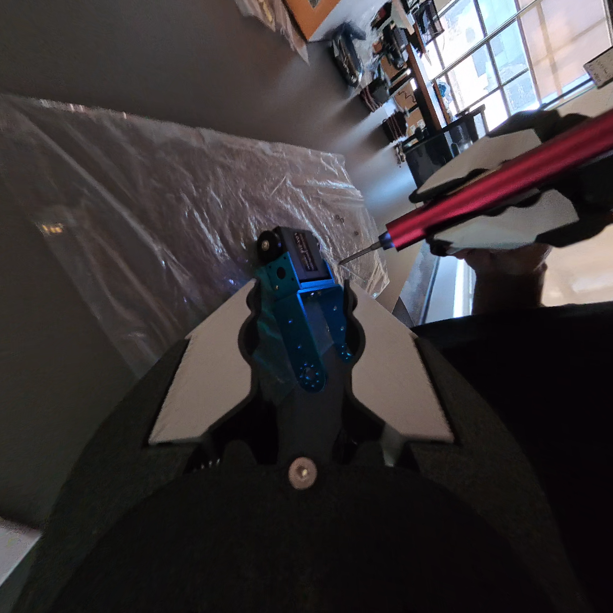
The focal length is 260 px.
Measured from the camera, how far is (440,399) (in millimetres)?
71

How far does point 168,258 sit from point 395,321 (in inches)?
4.49

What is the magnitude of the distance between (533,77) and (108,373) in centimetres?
674.1

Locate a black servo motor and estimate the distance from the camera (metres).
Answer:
(297, 253), 0.163 metres

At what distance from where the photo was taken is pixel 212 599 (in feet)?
0.123

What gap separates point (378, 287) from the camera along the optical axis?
0.315 m

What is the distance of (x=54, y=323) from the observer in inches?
3.72

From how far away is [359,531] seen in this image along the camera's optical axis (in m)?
0.044

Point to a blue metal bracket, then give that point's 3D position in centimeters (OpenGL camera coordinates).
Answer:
(306,330), at (0.0, -1.4, -14.9)

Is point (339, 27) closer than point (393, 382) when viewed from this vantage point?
No

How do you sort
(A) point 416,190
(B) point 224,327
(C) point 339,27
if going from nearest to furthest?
1. (B) point 224,327
2. (A) point 416,190
3. (C) point 339,27

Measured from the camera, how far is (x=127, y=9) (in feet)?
0.492

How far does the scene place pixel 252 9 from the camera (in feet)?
0.800

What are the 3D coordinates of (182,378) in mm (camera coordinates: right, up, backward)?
(-37, -21, -76)

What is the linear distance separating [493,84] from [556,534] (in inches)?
261.51

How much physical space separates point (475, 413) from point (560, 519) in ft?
0.579

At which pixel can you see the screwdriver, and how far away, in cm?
(497,189), 13.8 cm

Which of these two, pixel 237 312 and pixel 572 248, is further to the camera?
pixel 572 248

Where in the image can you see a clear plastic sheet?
(166, 205)

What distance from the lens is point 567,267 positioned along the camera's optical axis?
8.695 feet

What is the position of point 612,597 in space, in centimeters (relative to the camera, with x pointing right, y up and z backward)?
(16.0, -15.2, -13.5)
